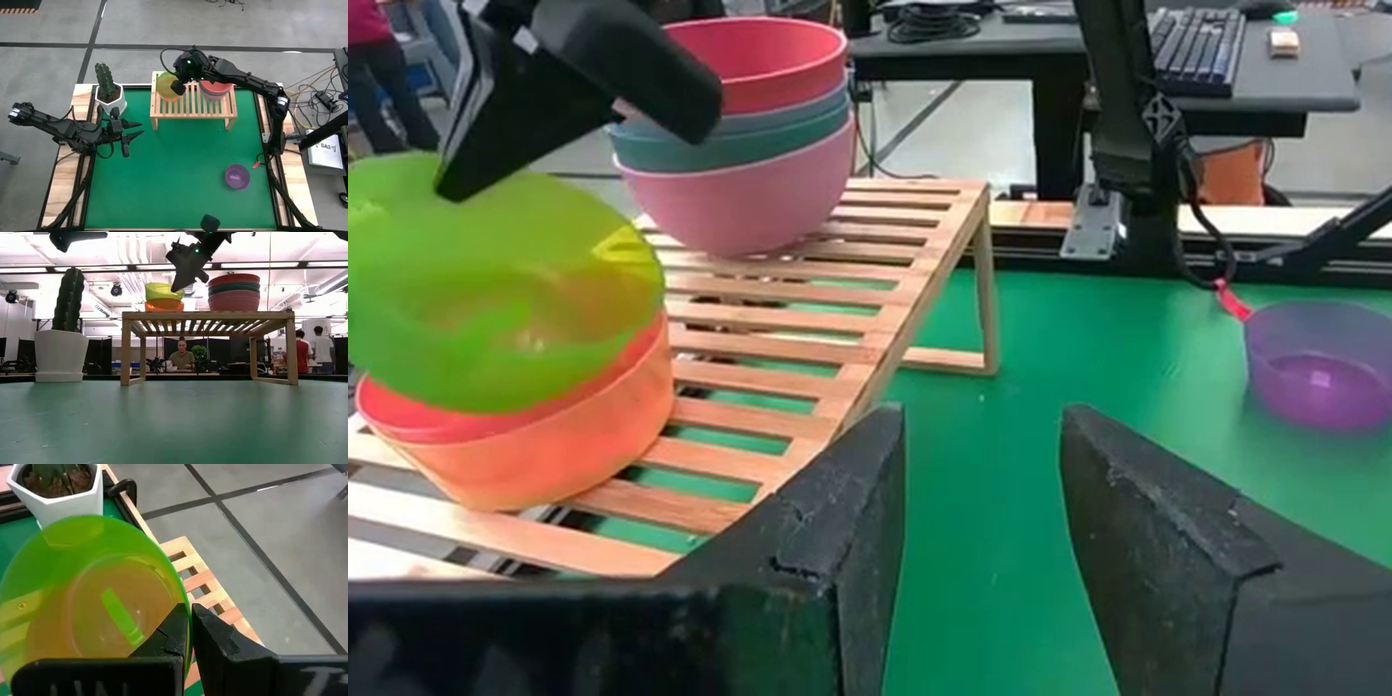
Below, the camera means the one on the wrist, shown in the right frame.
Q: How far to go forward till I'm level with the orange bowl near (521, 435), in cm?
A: ~12 cm
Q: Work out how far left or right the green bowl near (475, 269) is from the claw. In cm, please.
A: 18 cm to the left
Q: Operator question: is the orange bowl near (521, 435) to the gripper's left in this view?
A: yes
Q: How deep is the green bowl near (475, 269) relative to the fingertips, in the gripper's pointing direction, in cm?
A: ~16 cm
